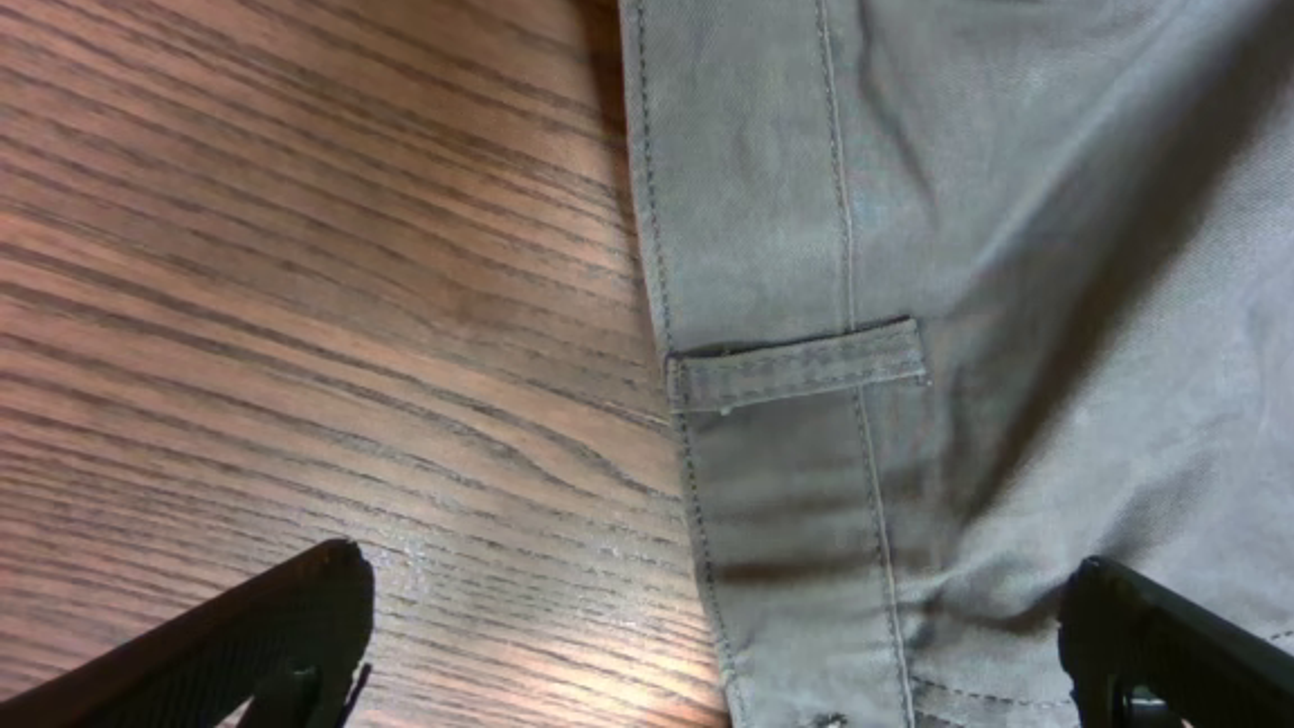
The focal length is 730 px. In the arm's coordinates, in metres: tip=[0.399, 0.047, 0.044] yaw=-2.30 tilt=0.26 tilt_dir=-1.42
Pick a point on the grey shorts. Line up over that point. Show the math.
Grey shorts: pixel (1036, 144)
Spot straight below the gripper: (675, 433)
Error right in the image: about 0.068 m
Error up in the image: about 0.056 m
Image right, in the arm's axes = (cos(yaw), sin(yaw)) = (cos(-2.30), sin(-2.30)) = (-0.666, -0.746)
Image up, in the arm's axes = (-sin(yaw), cos(yaw)) = (0.746, -0.666)
Move = error right * image right + error up * image up = 0.068 * (-0.666, -0.746) + 0.056 * (0.746, -0.666) = (-0.004, -0.088) m
Target = tip + move = (0.399, 0.047) + (-0.004, -0.088) = (0.395, -0.041) m
Length of the move = sqrt((-0.004)^2 + (-0.088)^2) = 0.088 m
Lined up to begin with (within 0.02 m)? 0.088 >= 0.02, so no
